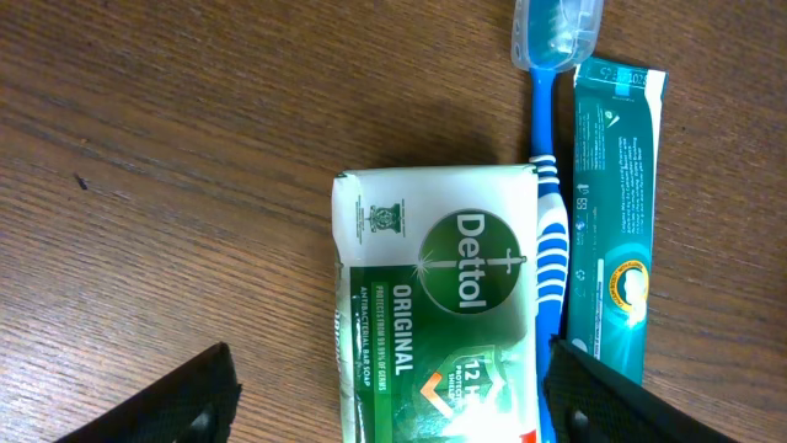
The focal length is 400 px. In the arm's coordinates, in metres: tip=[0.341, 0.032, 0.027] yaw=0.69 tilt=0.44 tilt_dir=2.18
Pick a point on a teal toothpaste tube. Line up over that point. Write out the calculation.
Teal toothpaste tube: at (619, 90)
Going straight down, the gripper lands at: (389, 354)
Offset right in the image ≈ 0.072 m
Offset up in the image ≈ 0.075 m
Image right, in the arm's axes = (cos(yaw), sin(yaw)) = (cos(0.69), sin(0.69)) = (0.771, 0.637)
Image up, in the arm's axes = (-sin(yaw), cos(yaw)) = (-0.637, 0.771)
Move = offset right × image right + offset up × image up = 0.072 × (0.771, 0.637) + 0.075 × (-0.637, 0.771) = (0.008, 0.104) m
New position = tip + move = (0.341, 0.032) + (0.008, 0.104) = (0.349, 0.136) m
Distance to move = √(0.008² + 0.104²) = 0.104 m
Already lined up (within 0.02 m)? 0.104 ≥ 0.02, so no
